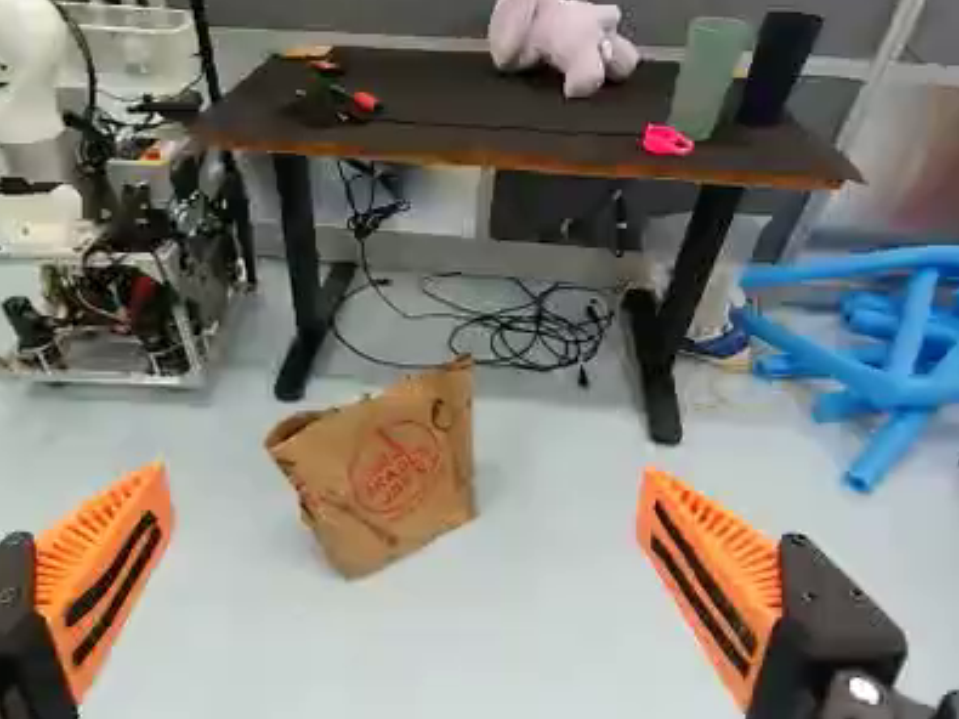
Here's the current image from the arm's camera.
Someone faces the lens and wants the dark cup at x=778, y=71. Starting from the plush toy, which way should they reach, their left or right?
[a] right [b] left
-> [b] left
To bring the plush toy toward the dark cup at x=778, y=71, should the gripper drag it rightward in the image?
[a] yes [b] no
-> [a] yes
